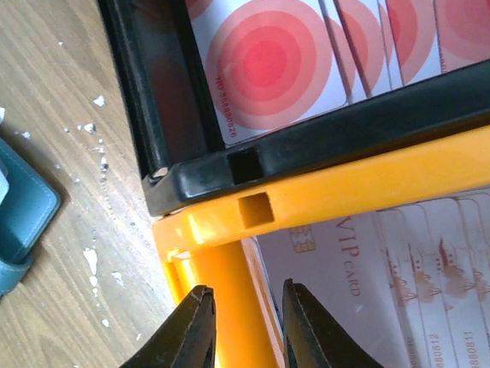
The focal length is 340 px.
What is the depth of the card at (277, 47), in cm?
13.9
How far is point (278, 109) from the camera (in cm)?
13.9
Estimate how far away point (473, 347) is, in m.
0.123
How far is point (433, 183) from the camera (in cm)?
6.5
